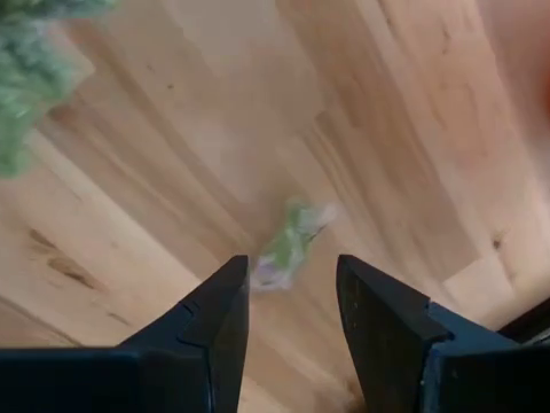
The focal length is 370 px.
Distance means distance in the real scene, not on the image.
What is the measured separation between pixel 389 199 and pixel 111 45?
0.182 metres

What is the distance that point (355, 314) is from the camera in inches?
3.56

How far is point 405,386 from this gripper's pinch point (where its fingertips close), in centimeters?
4.7

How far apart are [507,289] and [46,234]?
339mm

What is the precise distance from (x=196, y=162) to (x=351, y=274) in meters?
0.136

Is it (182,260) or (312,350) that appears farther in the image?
(312,350)

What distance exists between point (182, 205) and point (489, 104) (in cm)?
19.6

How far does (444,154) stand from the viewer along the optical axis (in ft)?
0.780

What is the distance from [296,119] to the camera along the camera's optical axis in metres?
0.208

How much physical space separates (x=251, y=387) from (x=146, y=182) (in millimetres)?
187

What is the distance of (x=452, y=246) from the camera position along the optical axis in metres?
0.273

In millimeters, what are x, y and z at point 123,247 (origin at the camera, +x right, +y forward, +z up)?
(-91, 218, -24)

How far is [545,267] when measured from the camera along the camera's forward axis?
0.305 metres

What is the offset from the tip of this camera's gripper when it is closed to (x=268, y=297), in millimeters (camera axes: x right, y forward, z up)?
(-12, 148, -45)

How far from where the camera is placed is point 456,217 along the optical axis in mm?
262

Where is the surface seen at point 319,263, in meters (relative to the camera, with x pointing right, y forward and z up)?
(0.030, 0.254, -0.039)

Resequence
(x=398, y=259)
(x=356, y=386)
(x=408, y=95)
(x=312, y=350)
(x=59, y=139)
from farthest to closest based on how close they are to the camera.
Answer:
(x=356, y=386), (x=312, y=350), (x=398, y=259), (x=408, y=95), (x=59, y=139)

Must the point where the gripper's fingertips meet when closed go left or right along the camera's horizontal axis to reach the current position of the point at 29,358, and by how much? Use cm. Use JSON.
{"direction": "left", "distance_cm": 3.0}

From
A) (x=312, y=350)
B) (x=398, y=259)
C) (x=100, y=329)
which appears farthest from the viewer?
(x=312, y=350)

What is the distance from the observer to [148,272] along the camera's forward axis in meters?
0.229

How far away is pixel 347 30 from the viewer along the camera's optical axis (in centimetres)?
19.3

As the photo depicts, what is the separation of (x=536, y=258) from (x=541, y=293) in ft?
0.137

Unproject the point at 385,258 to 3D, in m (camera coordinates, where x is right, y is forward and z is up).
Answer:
(0.078, 0.265, -0.037)

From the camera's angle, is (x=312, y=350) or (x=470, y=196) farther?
(x=312, y=350)

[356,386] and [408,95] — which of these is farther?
[356,386]

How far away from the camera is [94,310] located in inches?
9.14

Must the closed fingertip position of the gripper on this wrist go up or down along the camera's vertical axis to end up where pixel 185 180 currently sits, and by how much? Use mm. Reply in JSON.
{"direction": "up", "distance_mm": 33}
